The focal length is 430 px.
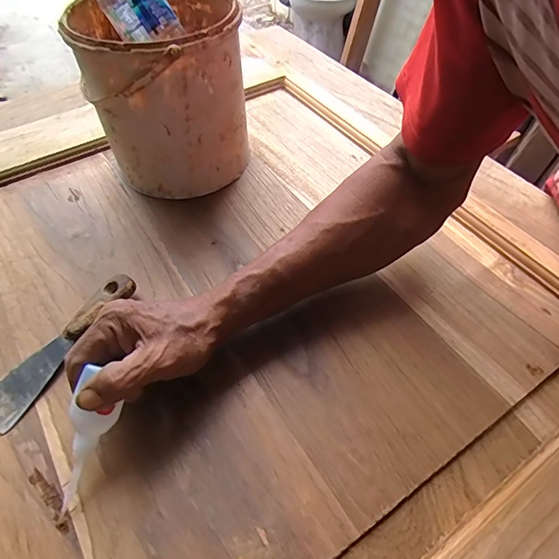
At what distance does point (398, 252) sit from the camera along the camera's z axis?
40.9cm

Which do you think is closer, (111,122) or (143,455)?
(143,455)

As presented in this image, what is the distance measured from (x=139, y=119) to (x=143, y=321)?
230 mm

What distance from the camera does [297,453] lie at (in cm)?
34.7

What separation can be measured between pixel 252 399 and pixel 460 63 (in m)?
0.305

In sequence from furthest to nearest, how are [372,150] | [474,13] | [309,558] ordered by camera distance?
[372,150] > [309,558] > [474,13]

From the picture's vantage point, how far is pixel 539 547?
0.300 m

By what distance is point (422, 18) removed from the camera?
2010 millimetres

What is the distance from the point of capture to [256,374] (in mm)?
386

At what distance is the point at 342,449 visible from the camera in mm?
349

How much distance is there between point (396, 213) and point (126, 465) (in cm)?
30.9

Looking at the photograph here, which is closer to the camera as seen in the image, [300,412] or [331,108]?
[300,412]

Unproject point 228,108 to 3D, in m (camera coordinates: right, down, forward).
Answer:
(-0.057, -0.191, 0.476)

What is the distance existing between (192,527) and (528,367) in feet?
1.030

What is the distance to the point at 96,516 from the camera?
322 millimetres

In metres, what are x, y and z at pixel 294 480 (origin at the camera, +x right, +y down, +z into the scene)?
(0.011, 0.155, 0.335)

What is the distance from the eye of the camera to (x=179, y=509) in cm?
32.4

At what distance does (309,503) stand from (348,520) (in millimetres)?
30

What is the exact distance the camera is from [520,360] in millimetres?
393

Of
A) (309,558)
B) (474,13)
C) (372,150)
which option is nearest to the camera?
(474,13)

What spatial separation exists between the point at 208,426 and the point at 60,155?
1.432ft

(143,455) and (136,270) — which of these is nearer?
(143,455)

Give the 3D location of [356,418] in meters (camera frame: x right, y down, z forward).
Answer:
(0.065, 0.117, 0.363)
